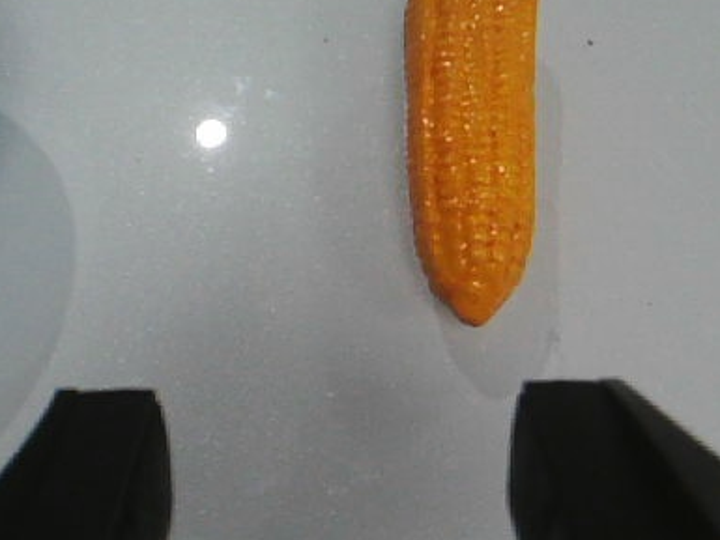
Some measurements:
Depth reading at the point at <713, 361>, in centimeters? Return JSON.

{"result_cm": 29.6}

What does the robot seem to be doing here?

Probably reaching to pick something up.

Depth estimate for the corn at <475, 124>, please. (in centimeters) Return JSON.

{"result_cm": 28.5}

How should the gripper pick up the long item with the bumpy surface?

Grip gently across its narrow sides.

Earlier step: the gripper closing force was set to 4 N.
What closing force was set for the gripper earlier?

The gripper closing force was set to 4 N.

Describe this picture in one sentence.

A yellow-orange ear of corn, probably a toy, lies on a shiny pale surface, with two dark gripper fingers at the bottom of the view.

